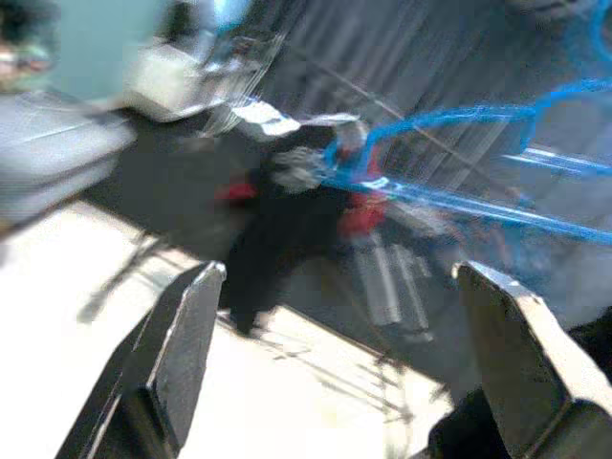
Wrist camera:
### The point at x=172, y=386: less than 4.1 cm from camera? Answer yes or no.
no

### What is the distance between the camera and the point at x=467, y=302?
about 10.4 cm

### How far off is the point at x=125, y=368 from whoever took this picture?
about 6.9 cm

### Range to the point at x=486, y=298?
about 9.4 cm

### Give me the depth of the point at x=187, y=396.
about 8.2 cm

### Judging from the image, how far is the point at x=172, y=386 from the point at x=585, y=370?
about 7.6 cm

